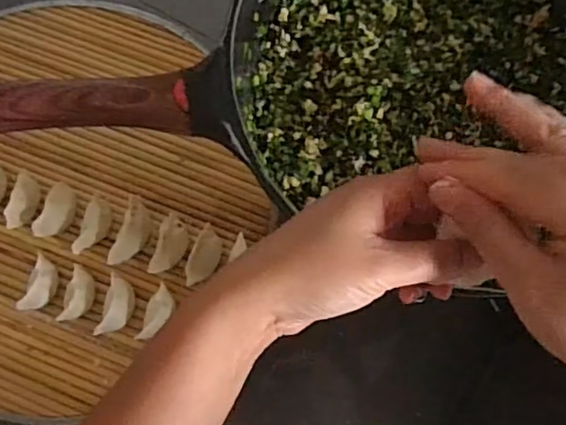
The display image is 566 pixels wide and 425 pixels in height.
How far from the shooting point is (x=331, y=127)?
1.380ft

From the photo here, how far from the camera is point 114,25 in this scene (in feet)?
2.040

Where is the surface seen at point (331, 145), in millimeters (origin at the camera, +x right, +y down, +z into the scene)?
(32, -45, 416)

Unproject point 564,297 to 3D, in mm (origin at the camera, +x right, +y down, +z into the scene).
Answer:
(109, 34, 229)

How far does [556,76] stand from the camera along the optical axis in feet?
1.531

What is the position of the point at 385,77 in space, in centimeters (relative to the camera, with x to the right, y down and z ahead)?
(6.9, -9.1, 41.9)

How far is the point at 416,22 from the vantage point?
0.447 metres

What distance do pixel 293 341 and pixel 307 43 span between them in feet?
1.137

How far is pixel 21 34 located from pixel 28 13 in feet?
0.076

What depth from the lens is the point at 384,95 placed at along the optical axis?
416 millimetres

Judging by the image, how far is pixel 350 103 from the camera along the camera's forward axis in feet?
1.380

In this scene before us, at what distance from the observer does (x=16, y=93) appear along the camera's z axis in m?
0.326

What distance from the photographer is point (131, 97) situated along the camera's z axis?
1.164 ft

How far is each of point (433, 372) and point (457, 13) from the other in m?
0.380

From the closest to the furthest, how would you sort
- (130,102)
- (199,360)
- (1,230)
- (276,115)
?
(199,360) → (130,102) → (276,115) → (1,230)

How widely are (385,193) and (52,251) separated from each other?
0.409 metres

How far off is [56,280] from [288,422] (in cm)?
30.1

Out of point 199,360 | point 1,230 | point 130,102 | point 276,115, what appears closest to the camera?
point 199,360

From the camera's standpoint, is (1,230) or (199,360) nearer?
(199,360)

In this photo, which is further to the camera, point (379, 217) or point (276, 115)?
point (276, 115)

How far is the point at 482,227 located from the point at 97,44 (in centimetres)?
50.2

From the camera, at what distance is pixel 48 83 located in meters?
0.334
